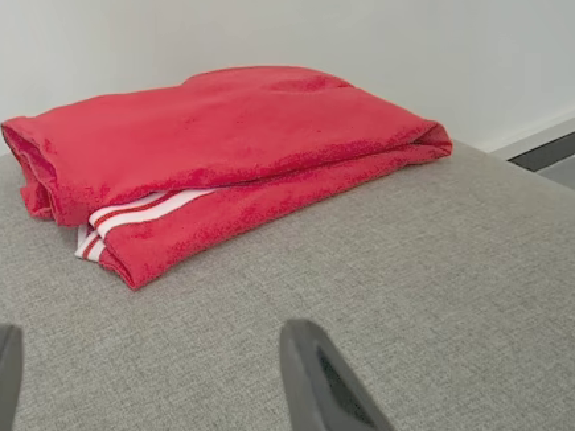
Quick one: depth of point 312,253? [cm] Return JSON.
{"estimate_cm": 29.6}
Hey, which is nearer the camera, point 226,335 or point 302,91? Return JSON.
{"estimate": "point 226,335"}
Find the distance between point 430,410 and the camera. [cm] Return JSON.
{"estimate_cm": 22.1}
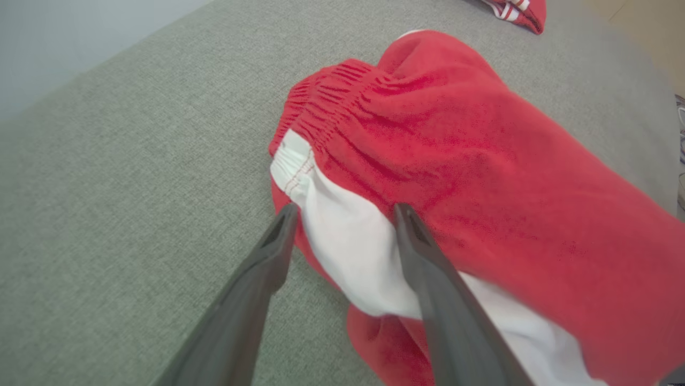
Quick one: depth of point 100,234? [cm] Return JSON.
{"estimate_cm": 12.3}
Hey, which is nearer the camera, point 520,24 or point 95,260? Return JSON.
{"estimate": "point 95,260"}
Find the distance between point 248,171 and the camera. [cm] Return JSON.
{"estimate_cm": 14.7}
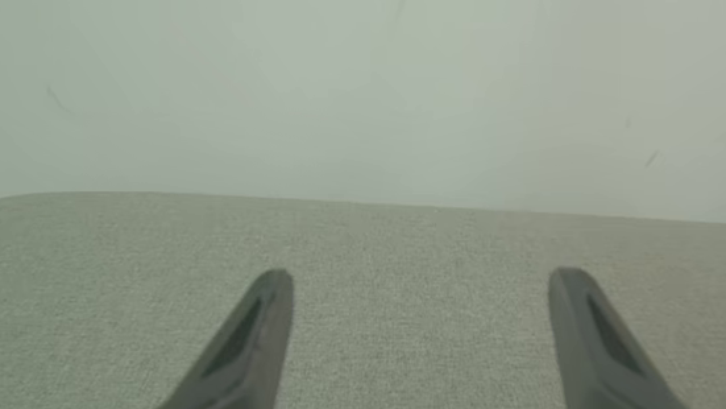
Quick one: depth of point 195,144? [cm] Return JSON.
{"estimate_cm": 64.4}
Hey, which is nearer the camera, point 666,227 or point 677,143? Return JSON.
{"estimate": "point 666,227"}
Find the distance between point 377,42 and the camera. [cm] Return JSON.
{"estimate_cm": 59.8}
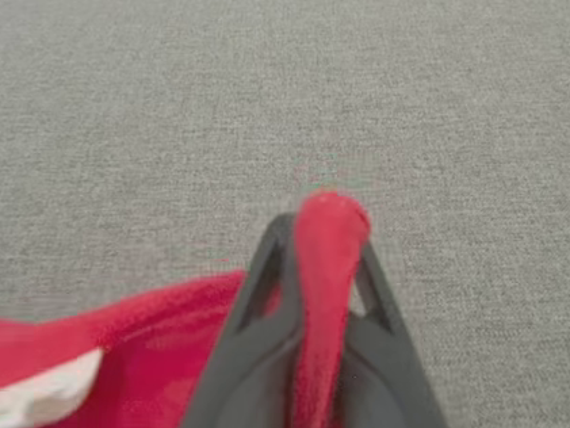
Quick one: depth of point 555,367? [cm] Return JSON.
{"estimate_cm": 16.6}
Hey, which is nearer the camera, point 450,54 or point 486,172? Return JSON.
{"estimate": "point 486,172"}
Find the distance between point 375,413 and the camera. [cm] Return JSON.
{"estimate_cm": 6.9}
